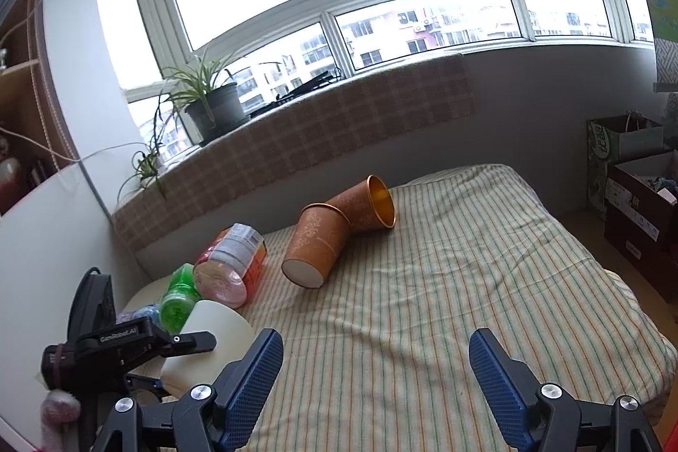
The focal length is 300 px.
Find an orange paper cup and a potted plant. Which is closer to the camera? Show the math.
Orange paper cup: at (322, 232), depth ~ 32.8 cm
Potted plant: at (213, 105), depth ~ 53.8 cm
Compare the depths: 32.8 < 53.8
Answer: orange paper cup
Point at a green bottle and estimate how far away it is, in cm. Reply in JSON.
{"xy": [178, 301], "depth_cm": 31.0}
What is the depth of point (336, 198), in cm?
36.8
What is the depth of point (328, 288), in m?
0.33
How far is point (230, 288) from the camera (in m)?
0.33
